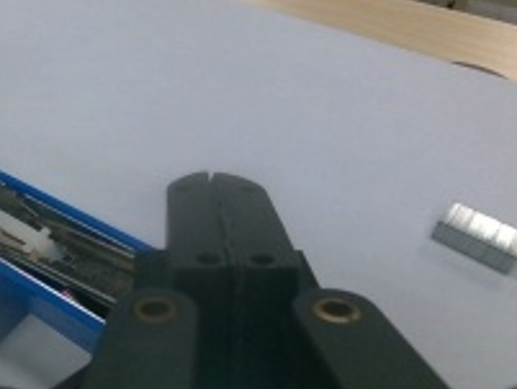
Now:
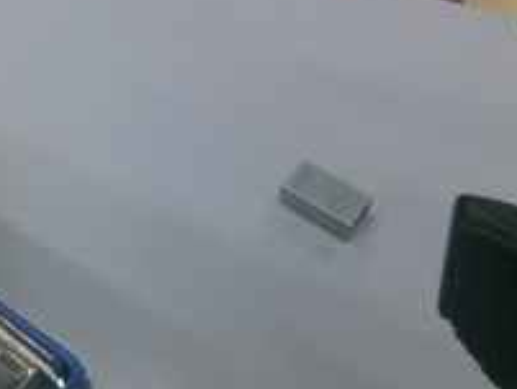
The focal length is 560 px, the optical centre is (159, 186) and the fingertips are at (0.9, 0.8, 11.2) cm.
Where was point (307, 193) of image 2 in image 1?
[466, 228]
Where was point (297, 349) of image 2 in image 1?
[494, 372]
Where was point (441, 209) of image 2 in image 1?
out of view
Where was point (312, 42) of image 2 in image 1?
[416, 108]
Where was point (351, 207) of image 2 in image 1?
[512, 241]
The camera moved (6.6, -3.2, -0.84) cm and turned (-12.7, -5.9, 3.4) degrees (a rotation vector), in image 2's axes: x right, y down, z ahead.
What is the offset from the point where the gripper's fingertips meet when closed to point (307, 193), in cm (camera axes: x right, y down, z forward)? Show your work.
In image 1: (466, 228)
Lens distortion: small
With the camera's turn undone = (466, 228) rotated by (12.7, 5.9, -3.4) degrees = (549, 80)
Parallax in x = 549 − 307 = 242 px
Pixels from centre = 549 − 159 = 390 px
Depth = (focal length × move right − pixels from centre × move ahead) ÷ parallax = (560 × 6.6 − 390 × (-0.84)) ÷ 242 = (3696 − (-327.6)) ÷ 242 = 4023.6 ÷ 242 = 16.6 cm
Right of the camera = (x − centre x) × depth ÷ focal length = (307 − 159) × 16.6 ÷ 560 = 4.4 cm
Down from the camera = (y − centre y) × depth ÷ focal length = (193 − 186) × 16.6 ÷ 560 = 0.2 cm
From the fingertips = (right, down, depth) − fingertips = (4.4, 0.2, 16.6) − (0.9, 0.8, 11.2) = (3.5, -0.6, 5.4) cm
Between the fingers? no
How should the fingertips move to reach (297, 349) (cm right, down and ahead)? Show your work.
In image 1: (494, 372)
Lens distortion: small
With the camera's turn undone = (494, 372) rotated by (12.7, 5.9, -3.4) degrees = (567, 228)
Parallax in x = 567 − 297 = 270 px
Pixels from centre = 567 − 159 = 408 px
Depth = (focal length × move right − pixels from centre × move ahead) ÷ parallax = (560 × 6.6 − 408 × (-0.84)) ÷ 270 = (3696 − (-342.72)) ÷ 270 = 4038.72 ÷ 270 = 15.0 cm
Right of the camera = (x − centre x) × depth ÷ focal length = (297 − 159) × 15.0 ÷ 560 = 3.7 cm
Down from the camera = (y − centre y) × depth ÷ focal length = (349 − 186) × 15.0 ÷ 560 = 4.4 cm
From the fingertips = (right, down, depth) − fingertips = (3.7, 4.4, 15.0) − (0.9, 0.8, 11.2) = (2.8, 3.6, 3.8) cm
Between the fingers? no
